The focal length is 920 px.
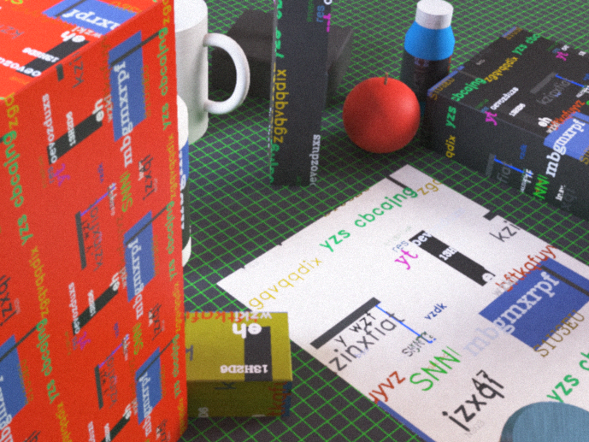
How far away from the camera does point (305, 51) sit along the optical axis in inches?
25.38

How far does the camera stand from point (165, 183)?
409mm

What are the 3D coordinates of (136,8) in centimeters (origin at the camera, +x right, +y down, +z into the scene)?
(-6.0, -8.1, 34.9)

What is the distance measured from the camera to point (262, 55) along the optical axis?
79.7cm

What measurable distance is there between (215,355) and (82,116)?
233 millimetres

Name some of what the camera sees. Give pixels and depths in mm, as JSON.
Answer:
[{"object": "box", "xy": [238, 364], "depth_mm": 531}, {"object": "bottle", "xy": [427, 49], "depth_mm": 767}]

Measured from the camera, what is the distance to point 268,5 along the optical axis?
37.81 inches

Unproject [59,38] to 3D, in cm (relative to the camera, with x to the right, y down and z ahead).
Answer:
(-8.4, -6.5, 32.8)

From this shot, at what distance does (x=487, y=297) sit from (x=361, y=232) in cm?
10.6

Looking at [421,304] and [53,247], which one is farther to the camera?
[421,304]

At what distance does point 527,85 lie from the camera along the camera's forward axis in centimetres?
75.2

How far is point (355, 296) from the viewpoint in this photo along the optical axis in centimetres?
62.7

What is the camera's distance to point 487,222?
2.288 ft

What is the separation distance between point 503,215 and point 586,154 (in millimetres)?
77

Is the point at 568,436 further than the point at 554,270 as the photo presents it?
No

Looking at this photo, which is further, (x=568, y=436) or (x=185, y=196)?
(x=185, y=196)

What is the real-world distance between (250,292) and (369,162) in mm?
184

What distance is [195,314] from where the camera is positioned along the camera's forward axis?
0.560 meters
